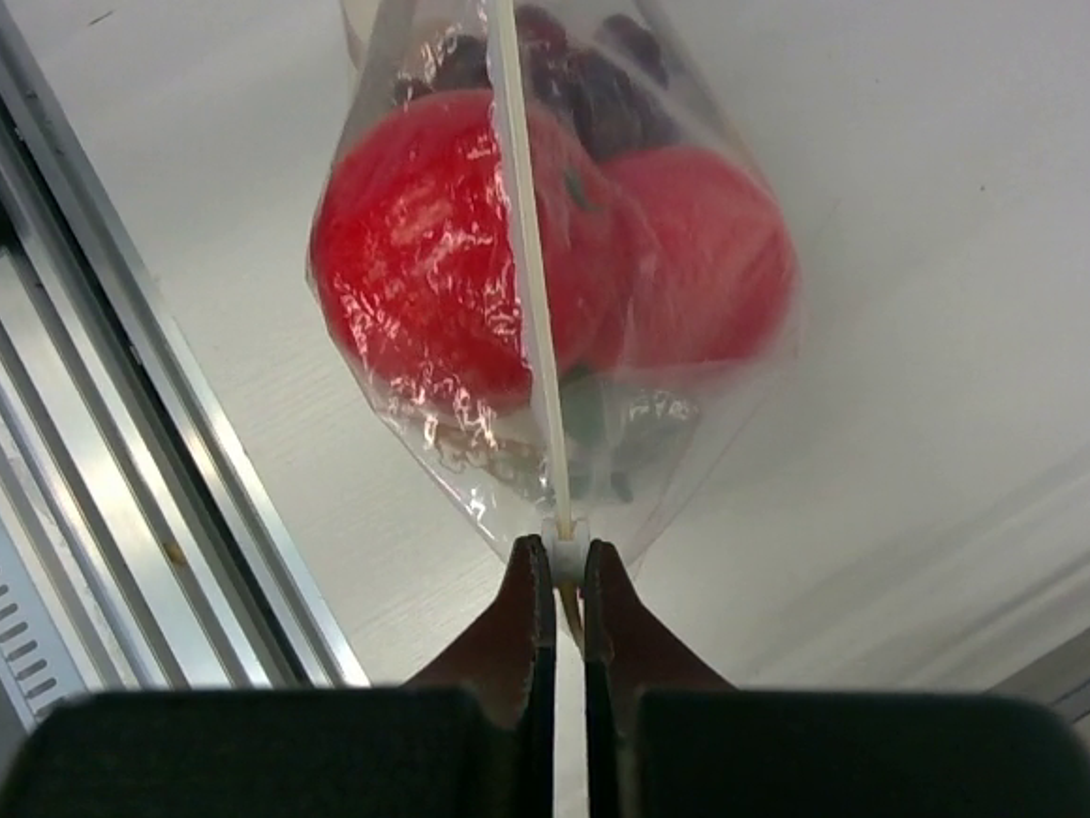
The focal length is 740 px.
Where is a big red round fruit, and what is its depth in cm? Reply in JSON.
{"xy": [713, 296], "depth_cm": 21.3}
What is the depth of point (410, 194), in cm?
16.8
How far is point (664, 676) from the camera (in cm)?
8.1
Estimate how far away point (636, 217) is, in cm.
19.5
